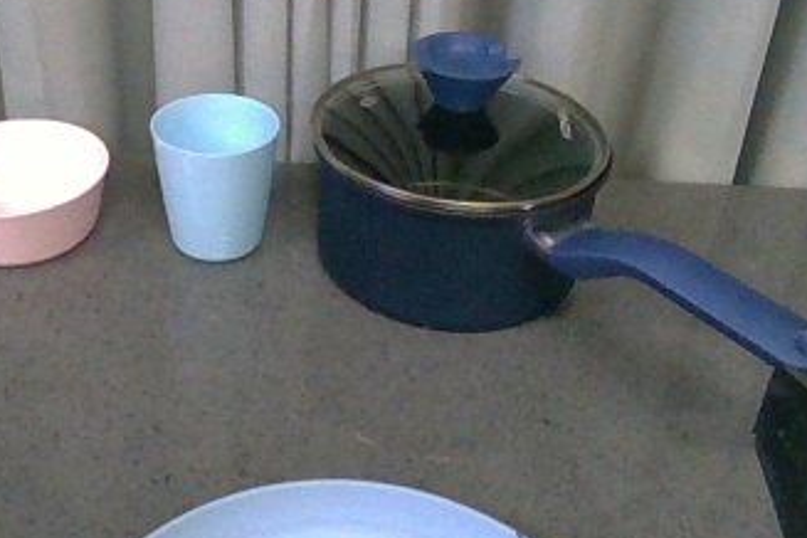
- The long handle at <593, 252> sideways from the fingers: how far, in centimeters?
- Right by 14.9cm
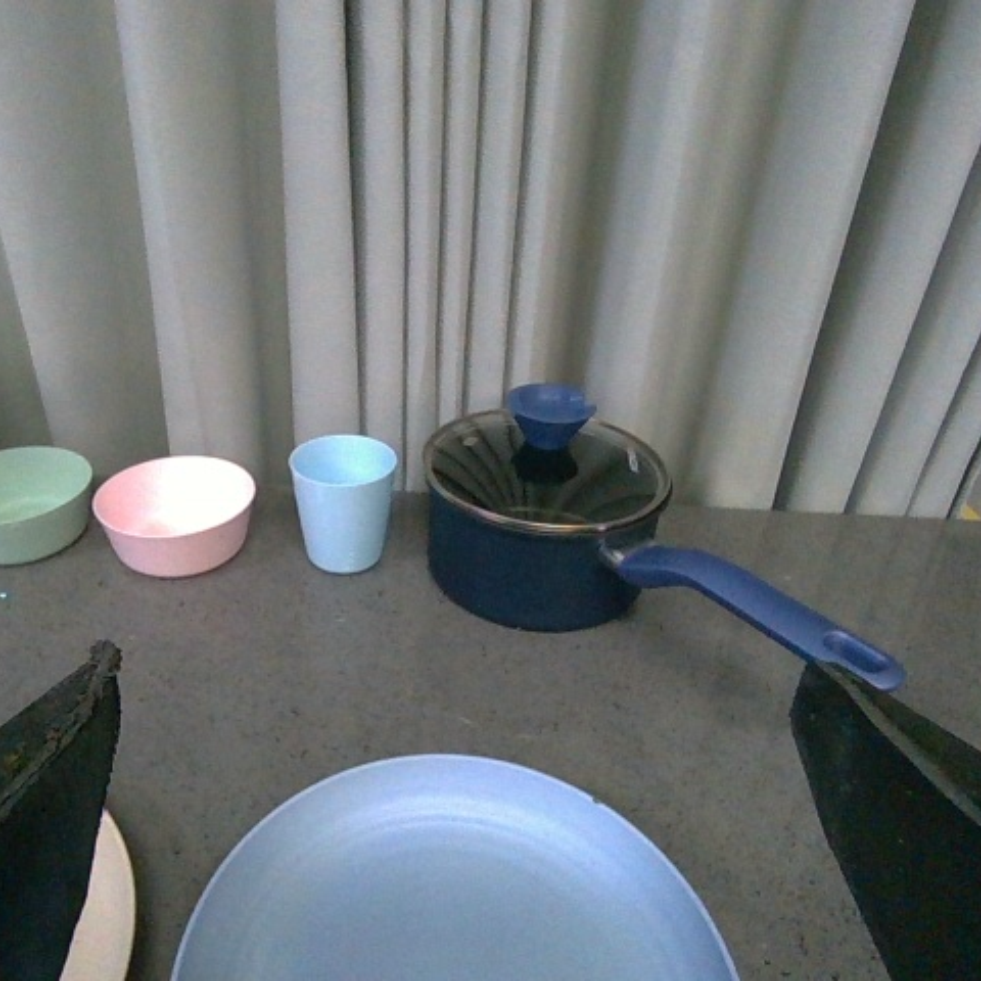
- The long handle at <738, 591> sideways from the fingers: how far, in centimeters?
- Right by 17.8cm
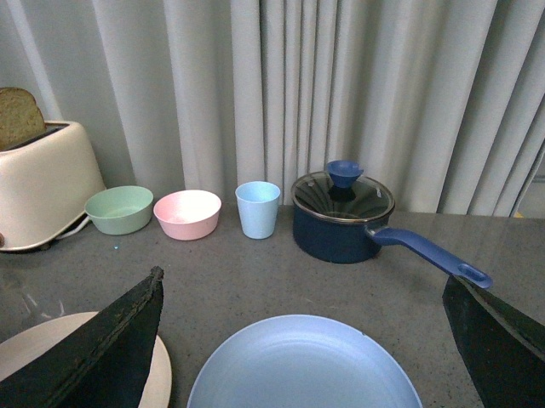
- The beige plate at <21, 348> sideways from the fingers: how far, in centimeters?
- Left by 28.8cm
